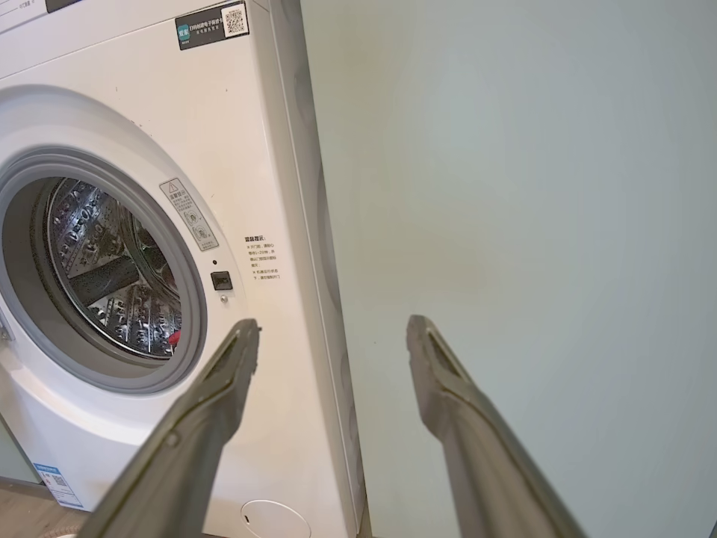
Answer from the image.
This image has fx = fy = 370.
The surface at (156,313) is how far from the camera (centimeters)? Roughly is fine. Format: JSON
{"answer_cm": 70}
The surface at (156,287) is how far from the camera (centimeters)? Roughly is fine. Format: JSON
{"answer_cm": 76}
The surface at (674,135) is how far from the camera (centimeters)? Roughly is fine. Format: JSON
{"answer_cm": 29}
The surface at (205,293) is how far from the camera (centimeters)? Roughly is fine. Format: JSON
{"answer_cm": 41}
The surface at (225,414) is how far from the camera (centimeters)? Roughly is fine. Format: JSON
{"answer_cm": 8}
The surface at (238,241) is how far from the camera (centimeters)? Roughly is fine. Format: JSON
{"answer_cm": 36}
